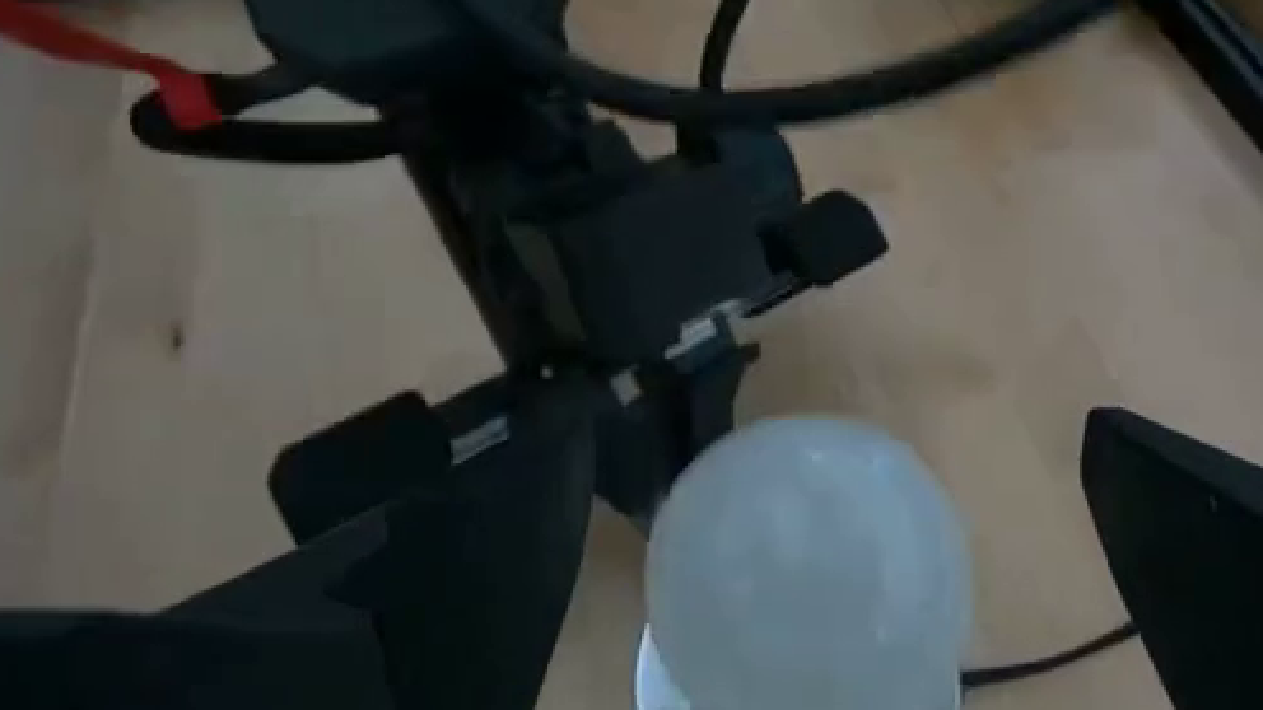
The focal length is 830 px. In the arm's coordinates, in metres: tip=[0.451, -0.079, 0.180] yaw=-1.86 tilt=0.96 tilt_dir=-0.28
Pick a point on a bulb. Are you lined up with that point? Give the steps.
Bulb: at (808, 571)
Where the gripper would land if lowered straight down: (823, 524)
Gap right in the picture ≈ -0.002 m
Gap up in the picture ≈ -0.008 m
Picture right, in the arm's axes = (cos(yaw), sin(yaw)) = (cos(-1.86), sin(-1.86)) = (-0.285, -0.958)
Picture up, in the arm's axes = (-sin(yaw), cos(yaw)) = (0.958, -0.285)
Move = gap right · picture right + gap up · picture up = -0.002 · (-0.285, -0.958) + (-0.008) · (0.958, -0.285) = (-0.007, 0.004) m
Goal = tip + move = (0.451, -0.079) + (-0.007, 0.004) = (0.444, -0.075) m
Length of the move = √((-0.007)² + 0.004²) = 0.008 m
Lined up (within 0.02 m)? 0.008 < 0.02, so yes
